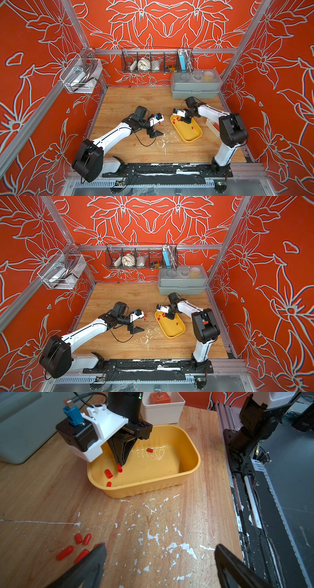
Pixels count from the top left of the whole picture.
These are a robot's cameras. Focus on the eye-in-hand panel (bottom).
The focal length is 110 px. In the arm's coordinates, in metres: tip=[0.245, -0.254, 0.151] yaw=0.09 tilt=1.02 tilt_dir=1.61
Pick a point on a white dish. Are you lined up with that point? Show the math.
White dish: pixel (163, 416)
Going straight down, the gripper lands at: (153, 554)
Offset right in the picture ≈ 0.027 m
Offset up in the picture ≈ 0.397 m
Picture right, in the arm's axes = (cos(yaw), sin(yaw)) = (cos(0.09), sin(0.09)) = (0.996, 0.090)
Picture up, in the arm's axes = (-sin(yaw), cos(yaw)) = (-0.090, 0.996)
Move = offset right * picture right + offset up * picture up = 0.027 * (0.996, 0.090) + 0.397 * (-0.090, 0.996) = (-0.009, 0.398) m
Target = tip + move = (0.245, -0.254) + (-0.009, 0.398) = (0.236, 0.144) m
Length of the move = sqrt((-0.009)^2 + 0.398^2) = 0.398 m
Lined up (within 0.02 m)? 0.398 >= 0.02, so no
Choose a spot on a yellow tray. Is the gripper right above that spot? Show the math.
Yellow tray: pixel (144, 489)
Going straight down, the gripper lands at: (153, 554)
Offset right in the picture ≈ -0.024 m
Offset up in the picture ≈ 0.120 m
Picture right, in the arm's axes = (cos(yaw), sin(yaw)) = (cos(0.09), sin(0.09)) = (0.996, 0.090)
Picture up, in the arm's axes = (-sin(yaw), cos(yaw)) = (-0.090, 0.996)
Move = offset right * picture right + offset up * picture up = -0.024 * (0.996, 0.090) + 0.120 * (-0.090, 0.996) = (-0.035, 0.117) m
Target = tip + move = (0.245, -0.254) + (-0.035, 0.117) = (0.210, -0.137) m
Length of the move = sqrt((-0.035)^2 + 0.117^2) = 0.122 m
Lined up (within 0.02 m)? 0.122 >= 0.02, so no
